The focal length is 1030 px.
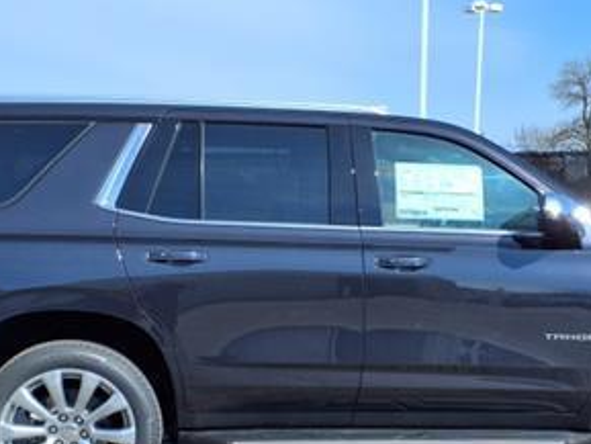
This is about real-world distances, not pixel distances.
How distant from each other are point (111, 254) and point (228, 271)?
531mm

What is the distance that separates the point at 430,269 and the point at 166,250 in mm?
1208

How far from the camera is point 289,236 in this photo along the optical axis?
4771 millimetres

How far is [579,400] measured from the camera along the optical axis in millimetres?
4826

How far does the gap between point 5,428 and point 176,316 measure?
93cm

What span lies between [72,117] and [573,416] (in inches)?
108

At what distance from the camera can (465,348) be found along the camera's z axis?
4.76 m

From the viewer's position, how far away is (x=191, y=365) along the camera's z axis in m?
4.72

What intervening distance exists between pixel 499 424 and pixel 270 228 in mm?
1432

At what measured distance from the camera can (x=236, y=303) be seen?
15.4 feet

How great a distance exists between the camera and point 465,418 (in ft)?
15.8

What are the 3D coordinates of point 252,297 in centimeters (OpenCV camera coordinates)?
(-20, 35, 471)

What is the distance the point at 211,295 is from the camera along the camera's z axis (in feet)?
15.4

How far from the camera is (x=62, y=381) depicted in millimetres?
4700

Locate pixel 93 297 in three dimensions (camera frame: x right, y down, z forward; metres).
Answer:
(-0.91, 0.34, 4.67)

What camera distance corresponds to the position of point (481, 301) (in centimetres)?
475

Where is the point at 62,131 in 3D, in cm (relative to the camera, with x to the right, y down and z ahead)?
(-108, -41, 489)

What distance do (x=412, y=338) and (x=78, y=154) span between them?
1.76 m
